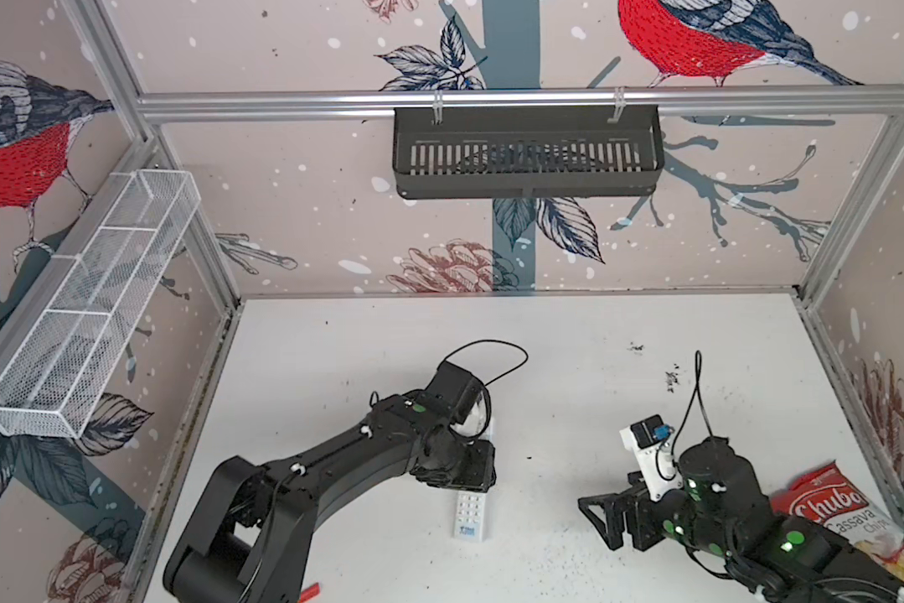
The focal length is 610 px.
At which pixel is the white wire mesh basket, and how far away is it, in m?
(56, 373), 0.732 m
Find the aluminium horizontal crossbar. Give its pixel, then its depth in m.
(608, 102), 0.944 m
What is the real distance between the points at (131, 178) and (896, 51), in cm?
116.4
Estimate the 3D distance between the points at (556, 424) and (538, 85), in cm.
56.4
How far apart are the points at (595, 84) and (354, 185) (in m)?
0.454
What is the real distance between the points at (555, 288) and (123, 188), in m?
0.790
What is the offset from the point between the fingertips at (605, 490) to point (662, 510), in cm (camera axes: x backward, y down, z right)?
10.8, -0.2, 4.4
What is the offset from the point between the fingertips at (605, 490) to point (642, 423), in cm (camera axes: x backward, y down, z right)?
9.9, -10.0, 2.4
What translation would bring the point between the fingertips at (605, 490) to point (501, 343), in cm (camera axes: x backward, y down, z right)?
1.7, -19.4, -13.8
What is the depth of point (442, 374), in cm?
75.6
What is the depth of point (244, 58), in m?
0.935
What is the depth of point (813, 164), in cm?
106.1
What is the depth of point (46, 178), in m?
0.808
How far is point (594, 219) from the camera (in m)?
1.175
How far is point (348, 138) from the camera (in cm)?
104.3
